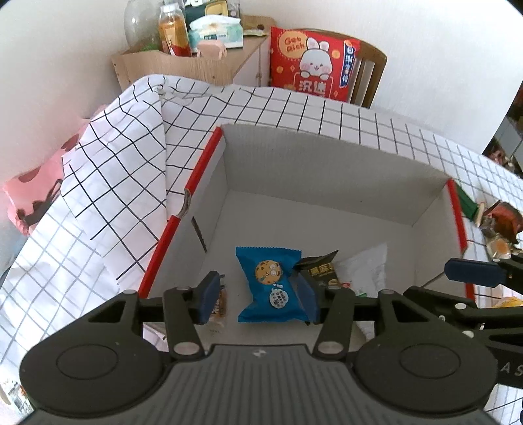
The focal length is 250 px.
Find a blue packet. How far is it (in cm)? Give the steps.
Position in the image: (267, 267)
Edges: (270, 247), (272, 321)
Size in the image = sqrt((272 - 270)^2 + (321 - 247)^2) = 74 px
True size ≈ 7.5 cm
Depth = focal length * true size / size in the image = 250 * 7.5 / 74 = 25.3 cm
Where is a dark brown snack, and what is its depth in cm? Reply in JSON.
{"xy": [320, 267], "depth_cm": 24.0}
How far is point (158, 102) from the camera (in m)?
0.396
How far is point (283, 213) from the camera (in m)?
0.312
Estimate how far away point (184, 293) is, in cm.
9.3
